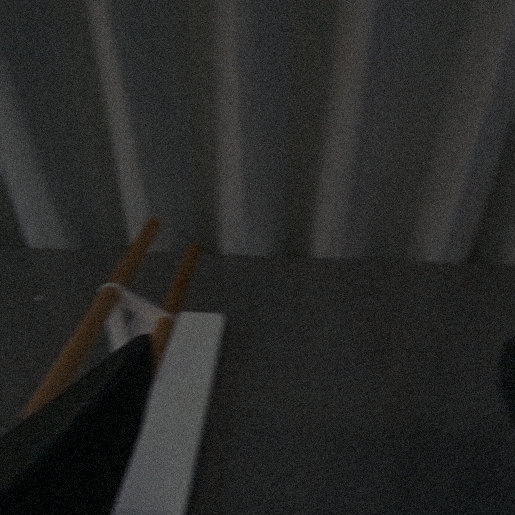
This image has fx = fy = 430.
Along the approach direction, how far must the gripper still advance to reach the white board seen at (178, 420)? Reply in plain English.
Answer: Approximately 19.0 centimeters.
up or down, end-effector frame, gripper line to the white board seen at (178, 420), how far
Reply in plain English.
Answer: I'd say 25.0 centimeters down.
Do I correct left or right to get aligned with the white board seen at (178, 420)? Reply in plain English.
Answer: Left for the white board seen at (178, 420).
